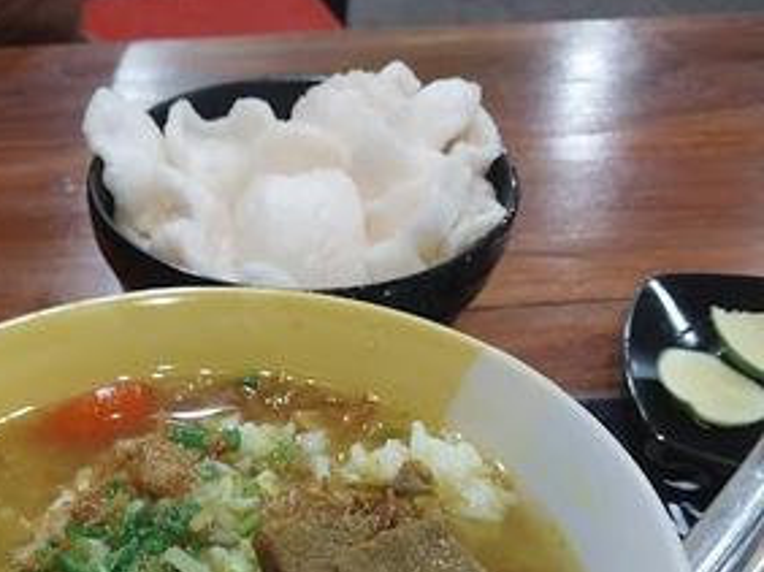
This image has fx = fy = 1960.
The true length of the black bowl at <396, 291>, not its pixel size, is 112 mm.
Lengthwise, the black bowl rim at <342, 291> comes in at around 118 mm.
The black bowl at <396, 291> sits 508 mm from the camera.
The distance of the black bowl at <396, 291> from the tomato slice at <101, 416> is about 85 mm.
